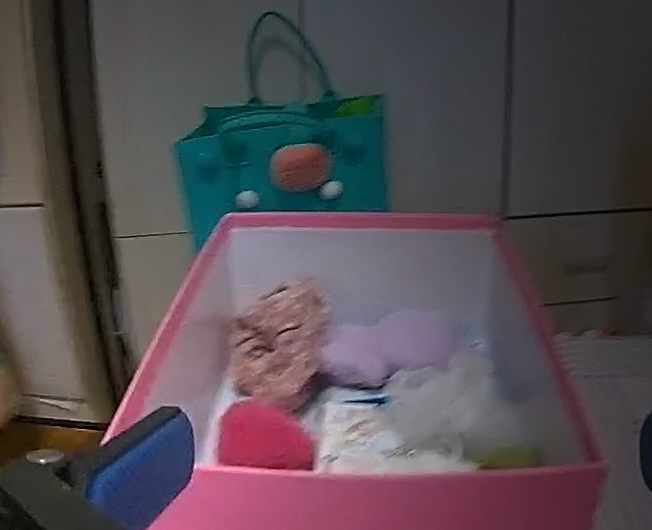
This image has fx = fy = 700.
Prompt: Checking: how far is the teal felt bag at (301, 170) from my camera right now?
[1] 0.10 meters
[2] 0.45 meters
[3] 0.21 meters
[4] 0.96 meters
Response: [4] 0.96 meters

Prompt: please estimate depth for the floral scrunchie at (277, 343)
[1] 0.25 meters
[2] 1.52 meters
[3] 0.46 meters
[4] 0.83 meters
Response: [3] 0.46 meters

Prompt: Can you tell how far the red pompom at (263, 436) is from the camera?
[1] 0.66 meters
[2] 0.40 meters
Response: [2] 0.40 meters

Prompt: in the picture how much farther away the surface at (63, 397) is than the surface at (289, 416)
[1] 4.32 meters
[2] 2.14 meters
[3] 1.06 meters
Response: [3] 1.06 meters

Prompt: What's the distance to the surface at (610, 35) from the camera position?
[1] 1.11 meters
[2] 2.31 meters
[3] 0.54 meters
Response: [1] 1.11 meters

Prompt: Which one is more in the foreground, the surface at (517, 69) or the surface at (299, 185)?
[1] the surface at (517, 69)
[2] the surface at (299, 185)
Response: [2] the surface at (299, 185)

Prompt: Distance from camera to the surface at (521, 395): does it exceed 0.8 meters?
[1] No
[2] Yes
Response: [1] No

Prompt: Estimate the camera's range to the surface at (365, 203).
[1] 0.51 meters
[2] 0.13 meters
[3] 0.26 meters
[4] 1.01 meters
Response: [4] 1.01 meters

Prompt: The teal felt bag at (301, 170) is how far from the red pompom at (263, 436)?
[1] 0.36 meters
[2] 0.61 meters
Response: [2] 0.61 meters

